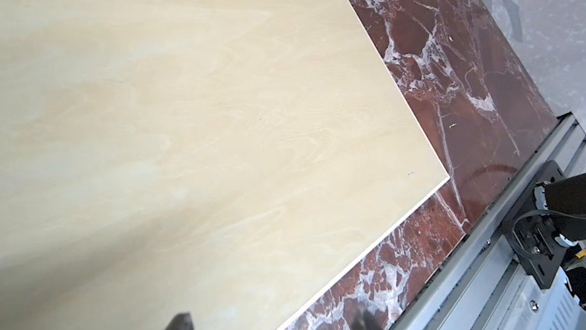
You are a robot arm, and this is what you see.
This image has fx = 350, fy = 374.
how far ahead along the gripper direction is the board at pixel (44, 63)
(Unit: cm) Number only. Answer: 11.8
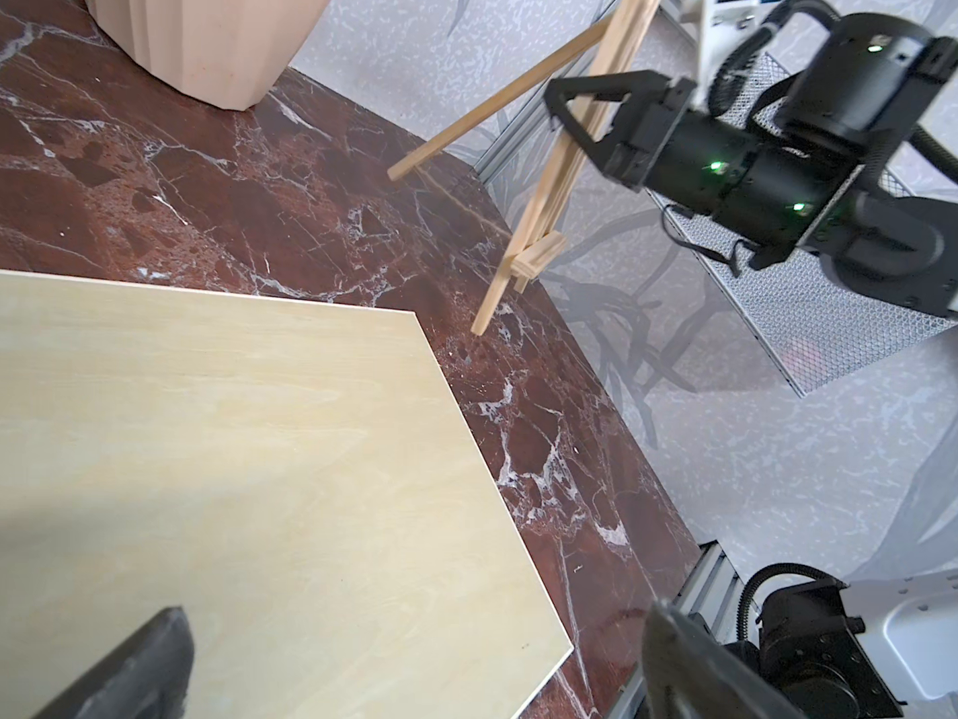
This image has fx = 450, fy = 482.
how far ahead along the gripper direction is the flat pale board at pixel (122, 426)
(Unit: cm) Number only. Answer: 12.3
